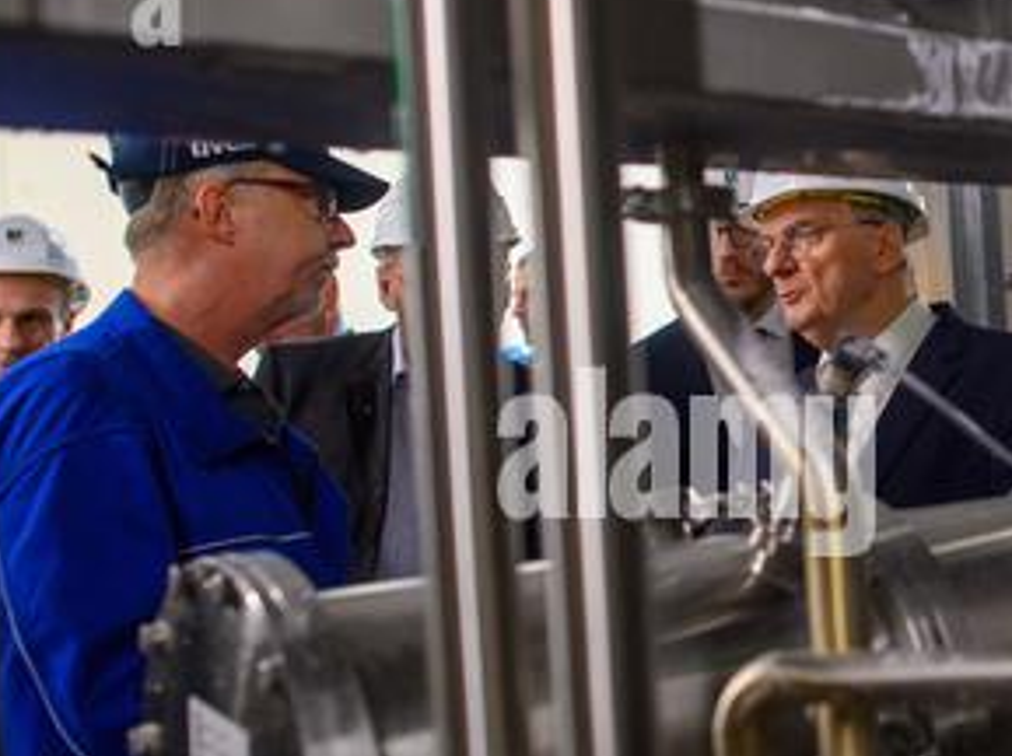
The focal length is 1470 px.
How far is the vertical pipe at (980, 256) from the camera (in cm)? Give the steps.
Edges: (974, 186), (981, 323)
True size ≈ 25.5 cm
Size in pixels = √((981 - 974)² + (323 - 186)²) = 137 px
Depth = focal length · true size / size in pixels = 1470 · 25.5 / 137 = 273.6 cm
